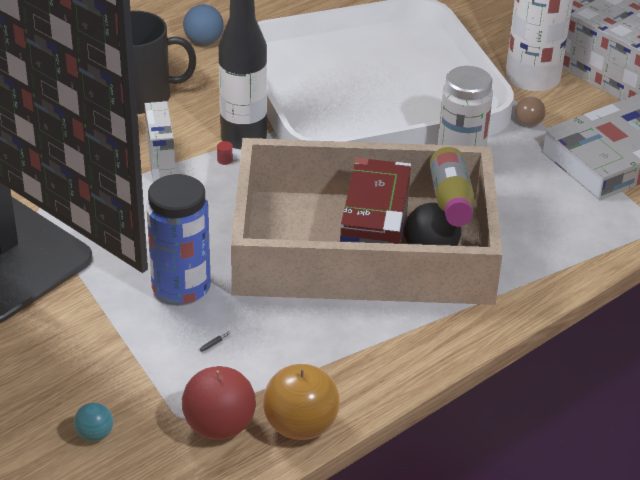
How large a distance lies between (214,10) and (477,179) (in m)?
0.487

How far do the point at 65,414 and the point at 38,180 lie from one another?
24.6 cm

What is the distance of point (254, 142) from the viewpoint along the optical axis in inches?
69.79

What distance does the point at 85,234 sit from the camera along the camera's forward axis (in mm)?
1532

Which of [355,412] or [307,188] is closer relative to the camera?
[355,412]

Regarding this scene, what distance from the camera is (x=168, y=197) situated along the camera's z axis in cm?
158.2

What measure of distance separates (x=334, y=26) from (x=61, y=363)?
736 millimetres

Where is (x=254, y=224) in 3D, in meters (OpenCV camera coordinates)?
(-0.079, -0.019, 1.767)

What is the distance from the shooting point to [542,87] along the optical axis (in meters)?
2.002

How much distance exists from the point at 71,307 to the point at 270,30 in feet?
1.939

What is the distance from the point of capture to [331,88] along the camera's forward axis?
199.1cm

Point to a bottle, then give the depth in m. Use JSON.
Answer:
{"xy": [452, 185], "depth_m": 1.665}

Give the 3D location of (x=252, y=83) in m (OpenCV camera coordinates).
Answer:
(-0.084, -0.194, 1.824)

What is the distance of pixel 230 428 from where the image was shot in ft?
4.833

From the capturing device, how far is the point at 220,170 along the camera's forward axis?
6.075 ft

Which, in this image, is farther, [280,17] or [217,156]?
[280,17]

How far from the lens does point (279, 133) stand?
1.898 m
